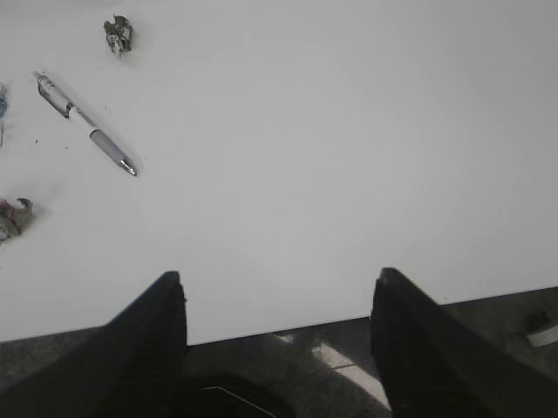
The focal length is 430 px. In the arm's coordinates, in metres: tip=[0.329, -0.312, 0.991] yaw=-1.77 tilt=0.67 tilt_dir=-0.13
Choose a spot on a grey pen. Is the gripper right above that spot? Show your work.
Grey pen: at (49, 91)
Spot straight below the gripper: (287, 292)
Offset right in the image ≈ -0.214 m
Offset up in the image ≈ 0.183 m
Image right, in the arm's axes = (cos(yaw), sin(yaw)) = (cos(-1.77), sin(-1.77)) = (-0.198, -0.980)
Image up, in the arm's axes = (-sin(yaw), cos(yaw)) = (0.980, -0.198)
Move = offset right · image right + offset up · image up = -0.214 · (-0.198, -0.980) + 0.183 · (0.980, -0.198) = (0.222, 0.173) m
Goal = tip + move = (0.329, -0.312) + (0.222, 0.173) = (0.551, -0.139) m
Length of the move = √(0.222² + 0.173²) = 0.281 m
Lined up (within 0.02 m)? 0.281 ≥ 0.02, so no
